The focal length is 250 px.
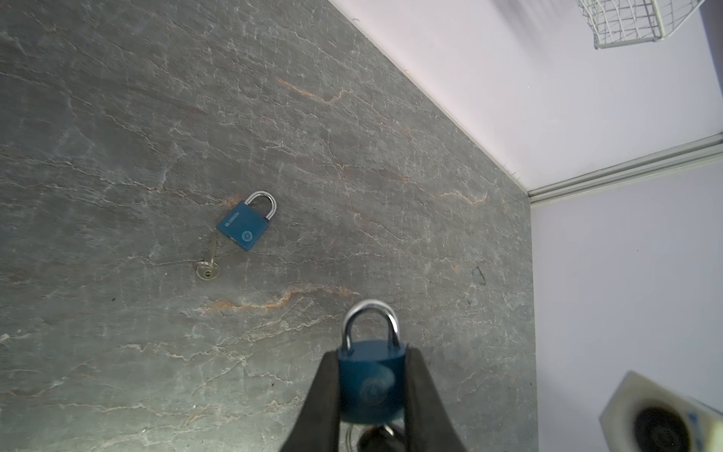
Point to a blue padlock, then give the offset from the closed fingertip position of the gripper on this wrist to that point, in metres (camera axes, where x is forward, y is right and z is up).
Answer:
[371, 382], offset (-0.012, 0.002, 0.003)

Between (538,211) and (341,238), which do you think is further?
(538,211)

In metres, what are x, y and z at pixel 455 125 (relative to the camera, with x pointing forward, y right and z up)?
(0.572, 0.201, 0.203)

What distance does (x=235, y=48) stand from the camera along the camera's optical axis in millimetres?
311

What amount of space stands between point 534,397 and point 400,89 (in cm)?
66.3

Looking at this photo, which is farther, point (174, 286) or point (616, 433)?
point (174, 286)

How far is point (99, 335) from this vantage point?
0.20 meters

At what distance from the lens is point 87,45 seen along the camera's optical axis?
0.23m

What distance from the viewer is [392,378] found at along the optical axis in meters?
0.08

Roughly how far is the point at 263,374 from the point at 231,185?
0.618ft

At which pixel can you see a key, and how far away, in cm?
(209, 266), 24.6 cm

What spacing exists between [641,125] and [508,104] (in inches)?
10.65

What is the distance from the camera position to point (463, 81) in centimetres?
52.4

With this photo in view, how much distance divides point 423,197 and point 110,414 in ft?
1.44

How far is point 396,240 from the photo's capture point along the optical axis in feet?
1.32

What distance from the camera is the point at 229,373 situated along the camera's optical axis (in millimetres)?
243

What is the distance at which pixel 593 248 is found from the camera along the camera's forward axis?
0.60 meters

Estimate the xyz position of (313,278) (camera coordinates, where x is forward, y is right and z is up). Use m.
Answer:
(0.310, -0.064, -0.063)

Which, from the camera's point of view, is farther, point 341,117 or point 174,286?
point 341,117
